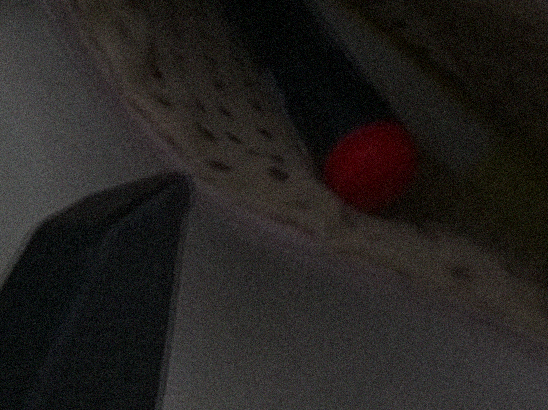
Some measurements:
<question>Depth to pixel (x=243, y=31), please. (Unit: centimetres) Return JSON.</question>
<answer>{"result_cm": 16.7}</answer>
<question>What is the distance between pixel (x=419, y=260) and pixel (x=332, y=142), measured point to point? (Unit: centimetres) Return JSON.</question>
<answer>{"result_cm": 3.4}</answer>
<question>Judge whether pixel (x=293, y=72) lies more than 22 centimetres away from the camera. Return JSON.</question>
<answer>{"result": false}</answer>
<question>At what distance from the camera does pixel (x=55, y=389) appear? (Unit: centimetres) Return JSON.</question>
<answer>{"result_cm": 6.5}</answer>
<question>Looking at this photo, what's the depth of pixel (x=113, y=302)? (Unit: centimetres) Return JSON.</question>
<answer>{"result_cm": 7.6}</answer>
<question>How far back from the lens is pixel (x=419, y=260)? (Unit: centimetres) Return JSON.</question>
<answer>{"result_cm": 11.2}</answer>
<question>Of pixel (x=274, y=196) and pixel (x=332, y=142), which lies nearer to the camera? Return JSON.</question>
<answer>{"result": "pixel (x=274, y=196)"}</answer>
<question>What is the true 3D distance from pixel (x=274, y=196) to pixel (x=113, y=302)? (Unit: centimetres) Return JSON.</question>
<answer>{"result_cm": 4.3}</answer>
